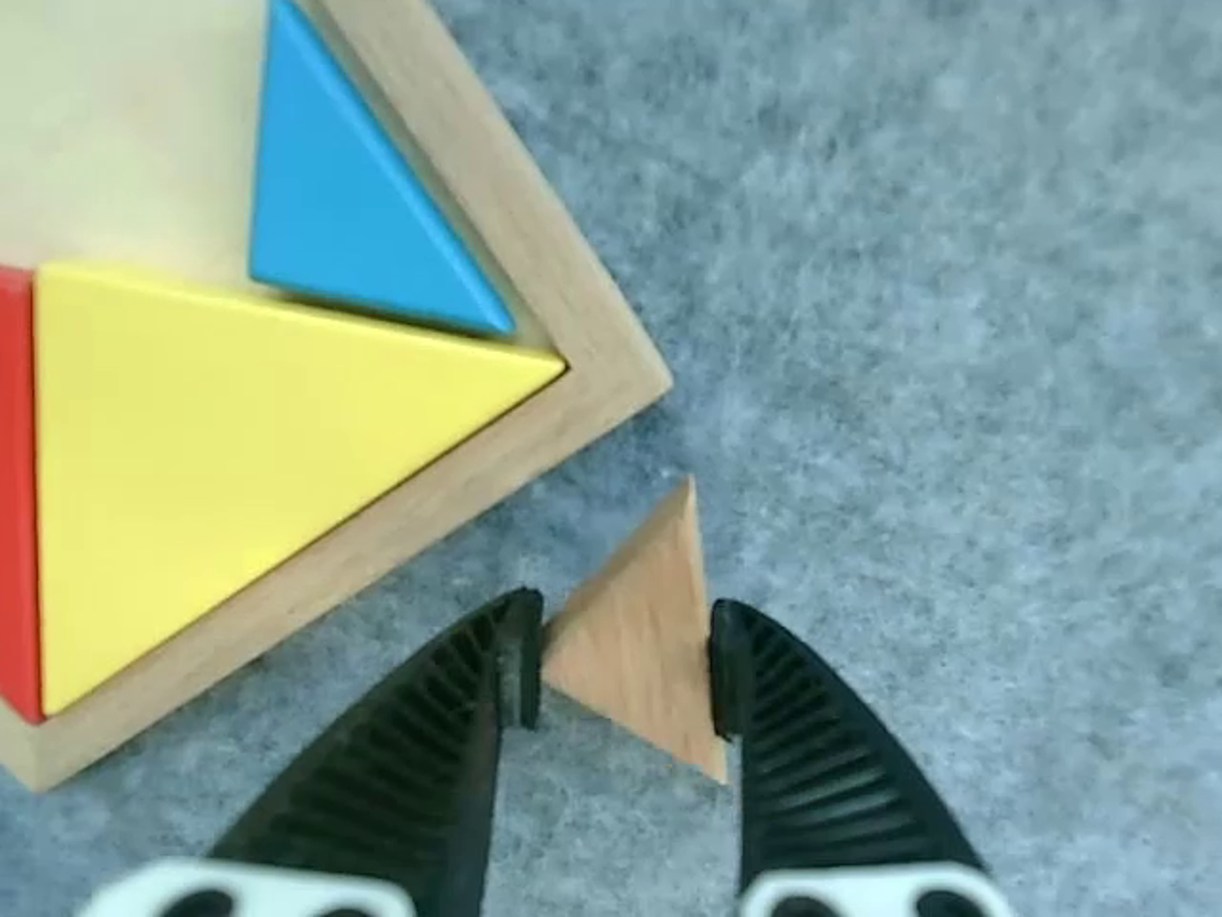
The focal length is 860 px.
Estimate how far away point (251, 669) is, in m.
0.139
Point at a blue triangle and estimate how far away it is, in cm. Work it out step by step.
Position in the image: (342, 190)
Endpoints: (250, 264), (404, 157)
Apparent size = √((404 − 250)² + (264 − 157)²) = 188 px
True size ≈ 2.4 cm
Distance = focal length × true size ÷ apparent size = 860 × 2.4 ÷ 188 = 11.0 cm
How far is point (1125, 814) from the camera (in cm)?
14.5
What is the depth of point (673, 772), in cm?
14.3
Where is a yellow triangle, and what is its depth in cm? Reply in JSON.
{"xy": [230, 440], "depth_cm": 11.8}
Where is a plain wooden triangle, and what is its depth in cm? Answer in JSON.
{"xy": [640, 640], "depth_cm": 11.2}
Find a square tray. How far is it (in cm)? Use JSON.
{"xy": [592, 362], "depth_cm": 11.5}
